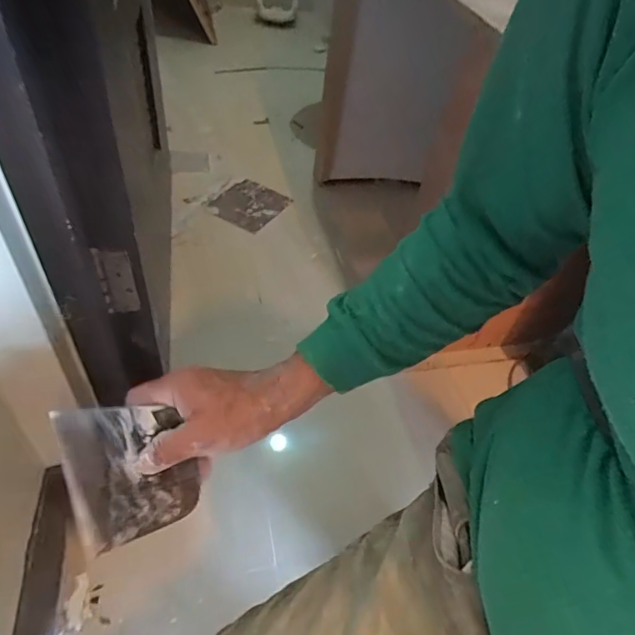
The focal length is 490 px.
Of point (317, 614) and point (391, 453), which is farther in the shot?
point (391, 453)

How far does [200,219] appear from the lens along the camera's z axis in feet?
3.743

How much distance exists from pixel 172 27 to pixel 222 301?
1.489 meters

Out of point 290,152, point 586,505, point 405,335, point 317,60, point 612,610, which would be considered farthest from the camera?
point 317,60

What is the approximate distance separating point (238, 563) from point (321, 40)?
2251 mm

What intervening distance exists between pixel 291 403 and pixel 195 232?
81.4 centimetres

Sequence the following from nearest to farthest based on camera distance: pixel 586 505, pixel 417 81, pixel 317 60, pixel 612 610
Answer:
pixel 612 610, pixel 586 505, pixel 417 81, pixel 317 60

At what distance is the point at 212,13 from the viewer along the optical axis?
78.29 inches

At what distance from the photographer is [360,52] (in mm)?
971

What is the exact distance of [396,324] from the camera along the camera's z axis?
0.390 meters

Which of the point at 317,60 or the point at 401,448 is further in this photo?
the point at 317,60

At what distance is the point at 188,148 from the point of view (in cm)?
133.8

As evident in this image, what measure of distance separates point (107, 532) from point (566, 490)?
1.184 feet

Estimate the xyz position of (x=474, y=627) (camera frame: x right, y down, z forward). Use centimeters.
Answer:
(9.6, 19.0, 29.9)

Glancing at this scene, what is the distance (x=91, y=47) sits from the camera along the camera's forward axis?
2.348ft

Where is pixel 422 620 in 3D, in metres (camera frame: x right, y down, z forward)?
(0.067, 0.195, 0.314)

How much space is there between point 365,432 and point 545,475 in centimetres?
62.7

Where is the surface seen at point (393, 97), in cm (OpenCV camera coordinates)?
(17.3, -50.0, 110.8)

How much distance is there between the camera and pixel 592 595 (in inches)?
8.28

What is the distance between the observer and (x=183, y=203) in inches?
45.08

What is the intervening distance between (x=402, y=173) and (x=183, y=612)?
1.106m

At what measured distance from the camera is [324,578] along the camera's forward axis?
364 mm

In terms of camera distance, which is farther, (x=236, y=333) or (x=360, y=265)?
(x=360, y=265)
